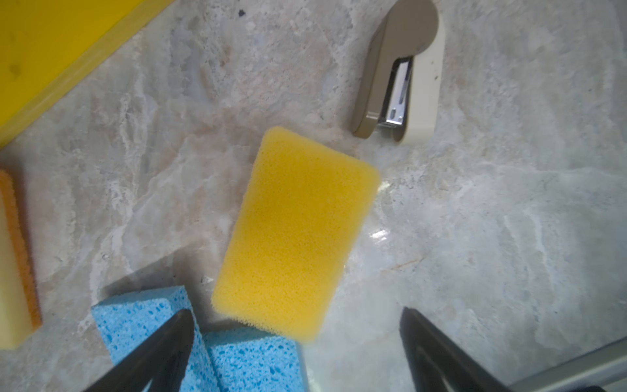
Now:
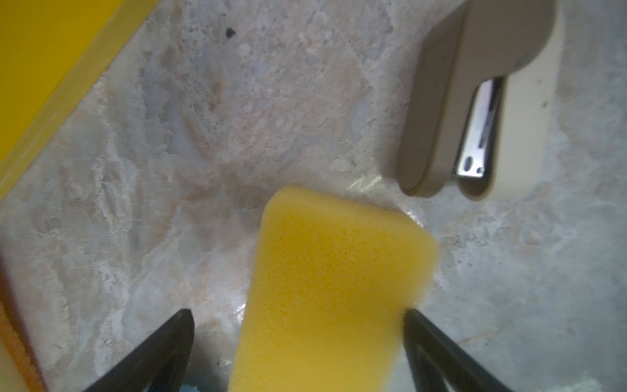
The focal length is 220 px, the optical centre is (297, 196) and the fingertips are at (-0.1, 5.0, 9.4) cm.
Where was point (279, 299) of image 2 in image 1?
[266, 204]
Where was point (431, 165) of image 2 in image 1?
[366, 112]
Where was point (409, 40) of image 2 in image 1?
[363, 35]
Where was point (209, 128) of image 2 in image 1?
[218, 79]
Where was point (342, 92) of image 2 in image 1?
[316, 65]
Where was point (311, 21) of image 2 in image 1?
[299, 13]
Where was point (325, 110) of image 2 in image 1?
[304, 76]
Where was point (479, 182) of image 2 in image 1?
[400, 129]
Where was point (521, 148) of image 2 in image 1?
[423, 105]
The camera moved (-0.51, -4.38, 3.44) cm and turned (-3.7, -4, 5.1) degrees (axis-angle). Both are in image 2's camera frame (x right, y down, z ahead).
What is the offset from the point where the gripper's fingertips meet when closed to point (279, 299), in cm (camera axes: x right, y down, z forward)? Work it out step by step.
Same point in image 1: (266, 204)
Lens distortion: small
Corrected for the turn = (266, 204) rotated by (3.7, 4, -5.1) degrees = (282, 192)
Disparity in y = 192 - 299 = -107 px
Pixels from centre = 192 - 196 = -4 px
Depth = (focal length * move down - pixels from centre * move ahead) / disparity = (220 * (-4.38) - (-4) * 3.44) / (-107) = (-963.6 - (-13.76)) / (-107) = -949.84 / (-107) = 8.9 cm
Right of the camera: about -0.7 cm
Down from the camera: about 3.9 cm
Offset = (right, down, depth) - fingertips = (-0.7, 3.9, 8.9) - (-0.1, 5.0, 9.4) = (-0.6, -1.1, -0.5) cm
If I closed now, would that point be between the fingertips? maybe
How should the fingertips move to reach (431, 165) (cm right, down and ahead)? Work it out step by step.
Same point in image 1: (366, 112)
Lens distortion: small
Corrected for the turn = (366, 112) rotated by (3.7, 4, -5.1) degrees = (377, 86)
Disparity in y = 86 - 165 = -79 px
Pixels from centre = 86 - 196 = -110 px
Depth = (focal length * move down - pixels from centre * move ahead) / disparity = (220 * (-4.38) - (-110) * 3.44) / (-79) = (-963.6 - (-378.4)) / (-79) = -585.2 / (-79) = 7.4 cm
Right of the camera = (x - centre x) * depth / focal length = (431 - 297) * 7.4 / 220 = 4.5 cm
Down from the camera = (y - centre y) * depth / focal length = (165 - 196) * 7.4 / 220 = -1.0 cm
Offset = (right, down, depth) - fingertips = (4.5, -1.0, 7.4) - (-0.1, 5.0, 9.4) = (4.6, -6.0, -2.0) cm
If I closed now, would that point be between the fingertips? no
